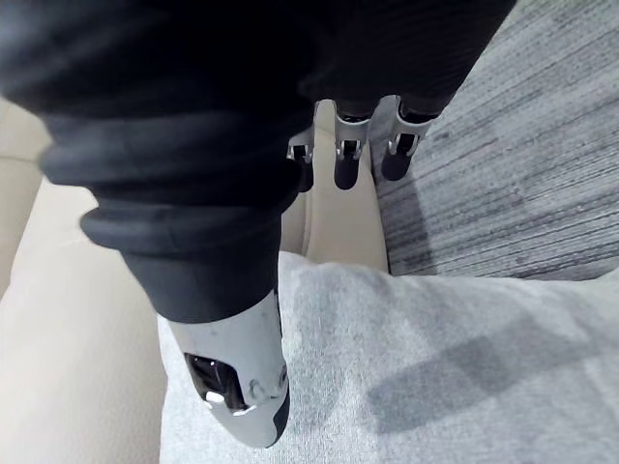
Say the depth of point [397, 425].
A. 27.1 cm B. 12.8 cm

B

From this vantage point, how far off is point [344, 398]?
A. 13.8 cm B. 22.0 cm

A

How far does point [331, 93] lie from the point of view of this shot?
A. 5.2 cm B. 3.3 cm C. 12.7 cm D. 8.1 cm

D

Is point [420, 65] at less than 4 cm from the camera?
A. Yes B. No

B

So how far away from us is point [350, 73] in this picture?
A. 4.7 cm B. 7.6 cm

B

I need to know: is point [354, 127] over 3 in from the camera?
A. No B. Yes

B

